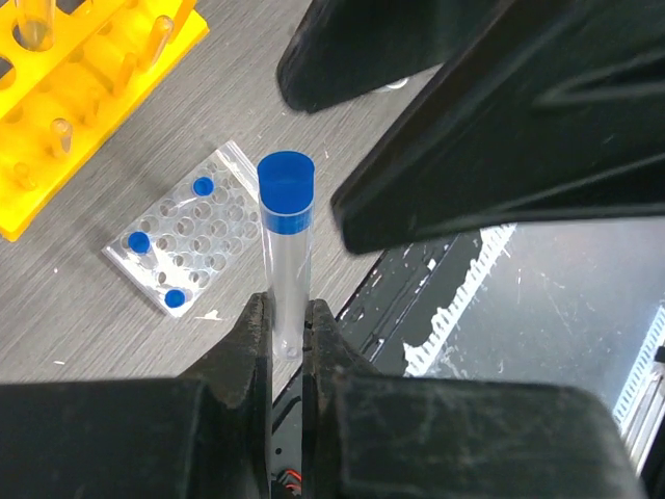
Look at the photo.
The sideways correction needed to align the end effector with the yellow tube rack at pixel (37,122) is 17.9 cm to the left.
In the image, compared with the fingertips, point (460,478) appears lower.
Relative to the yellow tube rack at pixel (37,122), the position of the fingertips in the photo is lower.
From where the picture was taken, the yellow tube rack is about 31.8 cm away.
